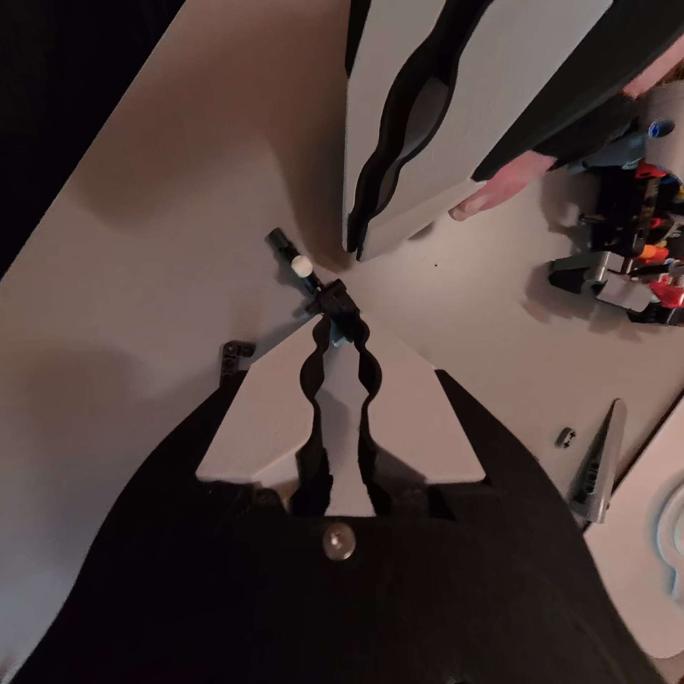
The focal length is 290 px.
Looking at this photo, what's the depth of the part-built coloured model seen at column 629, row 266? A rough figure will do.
Its depth is about 6 inches.
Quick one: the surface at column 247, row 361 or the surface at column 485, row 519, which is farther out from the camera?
The surface at column 247, row 361, it's more distant.
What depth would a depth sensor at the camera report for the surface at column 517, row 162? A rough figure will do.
Somewhere near 4 inches.
